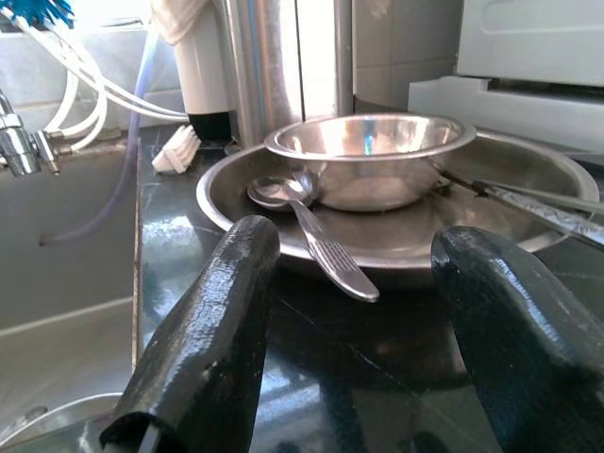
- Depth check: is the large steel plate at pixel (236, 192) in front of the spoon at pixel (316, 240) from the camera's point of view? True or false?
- False
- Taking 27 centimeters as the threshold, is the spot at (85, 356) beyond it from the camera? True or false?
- True
